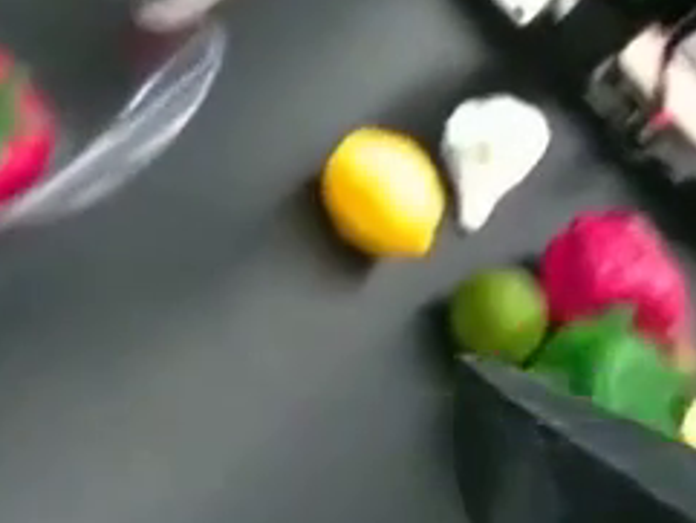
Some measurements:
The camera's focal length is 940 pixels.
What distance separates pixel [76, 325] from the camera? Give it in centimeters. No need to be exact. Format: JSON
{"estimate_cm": 39}
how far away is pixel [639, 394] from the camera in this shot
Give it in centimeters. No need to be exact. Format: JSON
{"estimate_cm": 50}
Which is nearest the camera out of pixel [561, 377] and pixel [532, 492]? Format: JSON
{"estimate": "pixel [532, 492]"}
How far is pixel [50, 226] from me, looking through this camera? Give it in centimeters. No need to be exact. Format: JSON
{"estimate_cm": 40}
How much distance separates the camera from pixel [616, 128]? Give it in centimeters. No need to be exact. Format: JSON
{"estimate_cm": 72}
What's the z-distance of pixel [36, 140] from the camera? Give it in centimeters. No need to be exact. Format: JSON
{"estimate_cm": 34}
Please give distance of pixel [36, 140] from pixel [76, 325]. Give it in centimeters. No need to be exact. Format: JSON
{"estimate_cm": 9}
